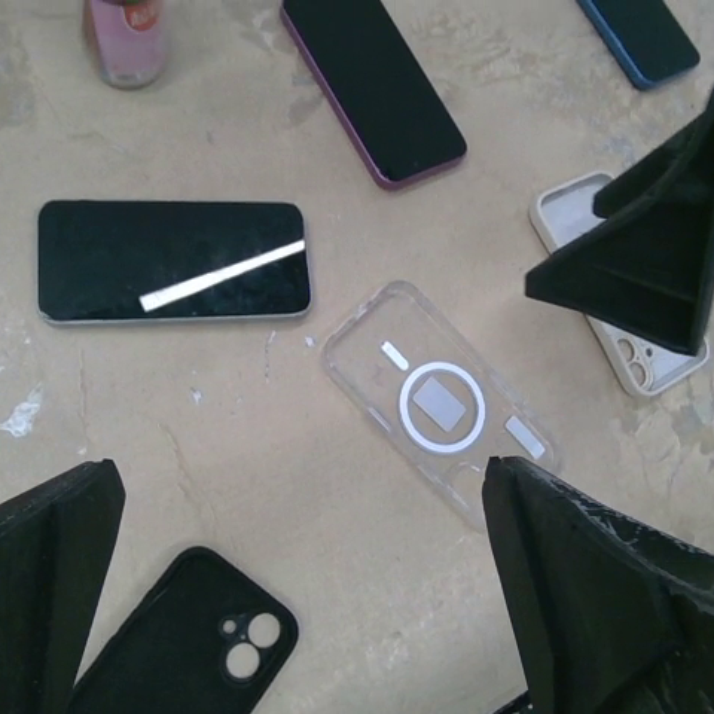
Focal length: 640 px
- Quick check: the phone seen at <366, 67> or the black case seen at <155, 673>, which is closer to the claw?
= black case
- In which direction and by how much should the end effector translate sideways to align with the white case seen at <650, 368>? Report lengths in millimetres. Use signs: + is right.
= 216
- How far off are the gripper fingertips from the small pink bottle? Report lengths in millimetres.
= 289
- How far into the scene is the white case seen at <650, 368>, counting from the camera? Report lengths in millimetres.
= 424
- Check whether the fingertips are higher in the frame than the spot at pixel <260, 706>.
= yes
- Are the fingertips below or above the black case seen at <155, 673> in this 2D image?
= above
